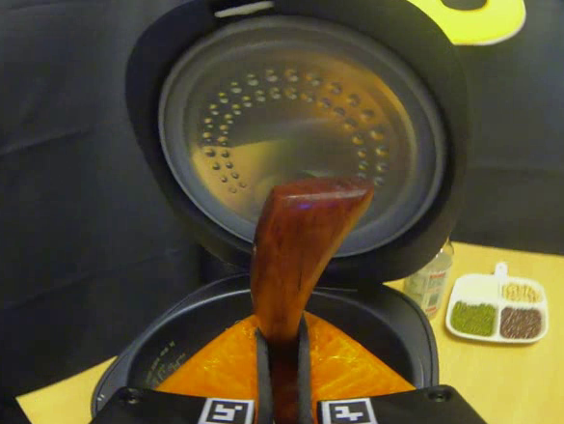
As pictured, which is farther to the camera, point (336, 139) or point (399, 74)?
point (336, 139)

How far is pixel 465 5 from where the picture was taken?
0.406 metres

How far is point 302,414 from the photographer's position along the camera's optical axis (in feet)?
0.230

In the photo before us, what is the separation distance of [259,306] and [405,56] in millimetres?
134

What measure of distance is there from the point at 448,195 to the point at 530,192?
21.88 inches

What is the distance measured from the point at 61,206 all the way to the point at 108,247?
0.567 ft

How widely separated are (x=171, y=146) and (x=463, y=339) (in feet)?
1.419

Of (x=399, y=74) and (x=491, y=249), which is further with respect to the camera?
(x=491, y=249)

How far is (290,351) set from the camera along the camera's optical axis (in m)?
0.116

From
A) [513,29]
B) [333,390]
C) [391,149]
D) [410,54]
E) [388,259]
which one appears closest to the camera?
[333,390]

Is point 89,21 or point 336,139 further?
point 89,21

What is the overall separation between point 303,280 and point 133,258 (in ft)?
2.564

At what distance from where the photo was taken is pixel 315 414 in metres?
0.069

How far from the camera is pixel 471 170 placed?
0.560m

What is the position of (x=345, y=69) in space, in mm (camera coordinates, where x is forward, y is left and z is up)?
(135, -31, 78)

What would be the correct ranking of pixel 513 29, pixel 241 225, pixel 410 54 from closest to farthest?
1. pixel 410 54
2. pixel 241 225
3. pixel 513 29

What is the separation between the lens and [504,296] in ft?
1.239

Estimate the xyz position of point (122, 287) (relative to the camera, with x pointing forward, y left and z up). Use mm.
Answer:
(740, 425, -239)

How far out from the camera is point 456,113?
0.127 meters

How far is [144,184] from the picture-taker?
2.486 ft

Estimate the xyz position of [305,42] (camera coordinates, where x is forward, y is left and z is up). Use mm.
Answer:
(127, -11, 90)

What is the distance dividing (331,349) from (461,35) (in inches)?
25.46

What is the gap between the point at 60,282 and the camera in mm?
604
